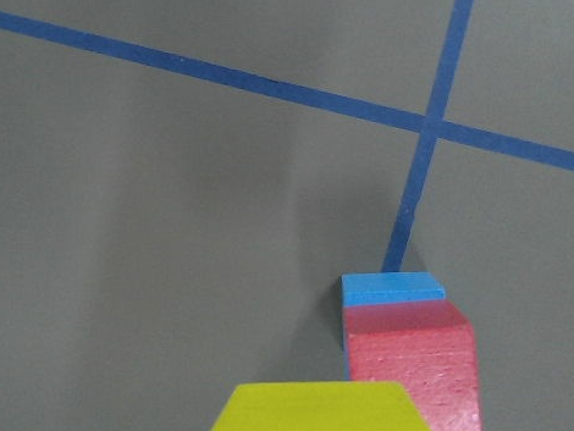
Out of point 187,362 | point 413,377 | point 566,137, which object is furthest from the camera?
point 187,362

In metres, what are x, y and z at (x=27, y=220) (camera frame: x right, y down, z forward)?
(-0.156, 0.003, 0.339)

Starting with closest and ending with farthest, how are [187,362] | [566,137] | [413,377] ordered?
[413,377] < [566,137] < [187,362]

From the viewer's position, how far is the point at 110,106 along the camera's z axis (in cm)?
33.0

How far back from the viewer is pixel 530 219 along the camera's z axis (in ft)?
1.042

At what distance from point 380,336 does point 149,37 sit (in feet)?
0.697

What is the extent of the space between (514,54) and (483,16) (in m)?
0.027

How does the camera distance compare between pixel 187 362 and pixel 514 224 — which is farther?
pixel 187 362

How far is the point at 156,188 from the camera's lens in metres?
0.332

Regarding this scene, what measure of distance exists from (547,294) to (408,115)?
127 millimetres

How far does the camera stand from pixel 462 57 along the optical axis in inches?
12.34

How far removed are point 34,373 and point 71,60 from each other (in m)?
0.191

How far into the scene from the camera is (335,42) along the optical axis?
318mm

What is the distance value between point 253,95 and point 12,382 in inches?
9.06

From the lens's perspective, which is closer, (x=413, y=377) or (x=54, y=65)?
(x=413, y=377)

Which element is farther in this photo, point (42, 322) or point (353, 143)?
point (42, 322)

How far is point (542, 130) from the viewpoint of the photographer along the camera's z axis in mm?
313

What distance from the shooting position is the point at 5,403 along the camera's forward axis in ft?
1.152

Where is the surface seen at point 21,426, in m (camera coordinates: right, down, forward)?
(-0.165, 0.131, 0.351)

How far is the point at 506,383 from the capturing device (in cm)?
32.6

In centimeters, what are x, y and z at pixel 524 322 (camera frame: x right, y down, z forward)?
(13.4, 6.1, 32.3)

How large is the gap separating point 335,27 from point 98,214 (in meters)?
0.175

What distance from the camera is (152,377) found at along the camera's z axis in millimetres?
342
